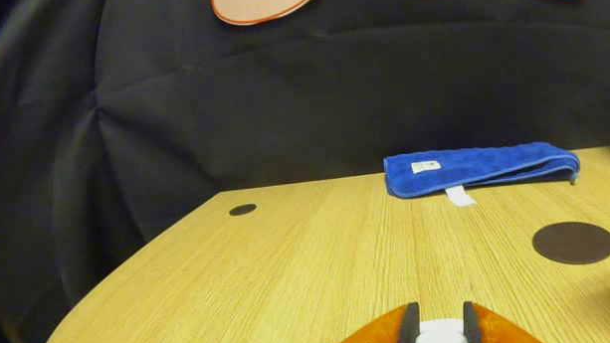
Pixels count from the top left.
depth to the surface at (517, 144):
0.518 metres
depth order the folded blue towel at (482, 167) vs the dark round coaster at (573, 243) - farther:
the folded blue towel
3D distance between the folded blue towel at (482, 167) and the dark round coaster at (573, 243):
0.270 metres
